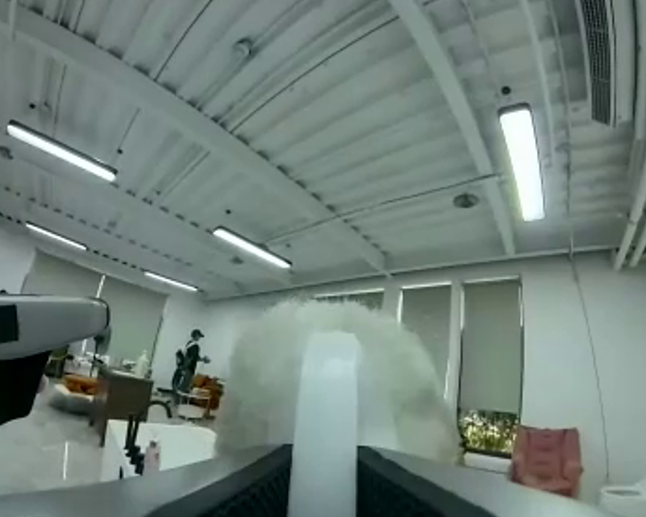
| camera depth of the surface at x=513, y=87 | 4.9 ft |
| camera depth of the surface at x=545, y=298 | 8.8 ft |
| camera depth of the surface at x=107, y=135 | 7.8 ft |
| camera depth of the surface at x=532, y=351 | 8.5 ft |
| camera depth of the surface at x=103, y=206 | 12.1 ft |
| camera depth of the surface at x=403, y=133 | 6.8 ft |
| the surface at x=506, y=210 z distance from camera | 7.6 ft |
